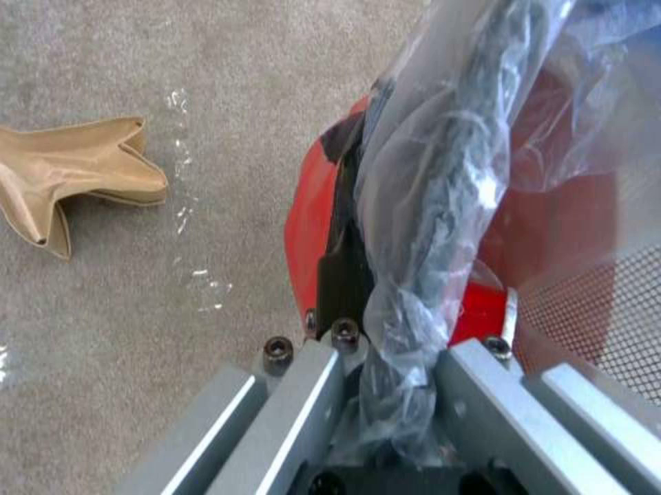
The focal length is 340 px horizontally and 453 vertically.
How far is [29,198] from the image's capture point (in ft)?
0.879

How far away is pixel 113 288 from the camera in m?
0.335

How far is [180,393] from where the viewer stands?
0.343 m

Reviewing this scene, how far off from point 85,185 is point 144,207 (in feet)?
0.251

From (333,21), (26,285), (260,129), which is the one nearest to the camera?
(26,285)

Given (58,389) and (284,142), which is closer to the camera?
(58,389)

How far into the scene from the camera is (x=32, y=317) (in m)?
0.303

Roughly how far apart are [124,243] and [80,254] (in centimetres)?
3.9

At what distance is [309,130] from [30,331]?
1.128ft

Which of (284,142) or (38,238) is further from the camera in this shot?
(284,142)

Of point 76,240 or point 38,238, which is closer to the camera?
point 38,238

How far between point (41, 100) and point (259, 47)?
248mm

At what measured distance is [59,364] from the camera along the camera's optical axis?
0.304 metres

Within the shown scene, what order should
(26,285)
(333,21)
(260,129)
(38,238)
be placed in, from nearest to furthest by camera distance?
1. (38,238)
2. (26,285)
3. (260,129)
4. (333,21)

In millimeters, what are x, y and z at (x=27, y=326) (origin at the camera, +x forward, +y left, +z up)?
(300, 272, -54)

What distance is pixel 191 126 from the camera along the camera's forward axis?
0.398 meters

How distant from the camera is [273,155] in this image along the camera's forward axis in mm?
438

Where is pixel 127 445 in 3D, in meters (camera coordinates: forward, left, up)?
(0.315, 0.191, -0.140)

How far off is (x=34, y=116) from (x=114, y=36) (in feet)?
0.350

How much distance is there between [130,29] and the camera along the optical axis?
0.387 metres

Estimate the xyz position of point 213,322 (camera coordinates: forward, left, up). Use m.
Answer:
(0.369, 0.127, -0.062)

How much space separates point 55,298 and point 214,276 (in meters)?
0.144

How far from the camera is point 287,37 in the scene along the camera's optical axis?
481mm
